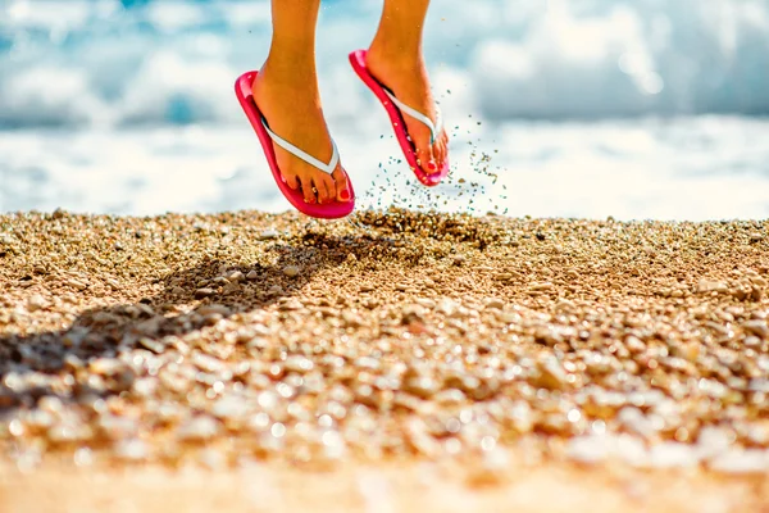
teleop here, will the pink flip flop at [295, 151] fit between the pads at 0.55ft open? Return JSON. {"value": true}
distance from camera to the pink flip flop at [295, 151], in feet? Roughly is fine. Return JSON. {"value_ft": 5}
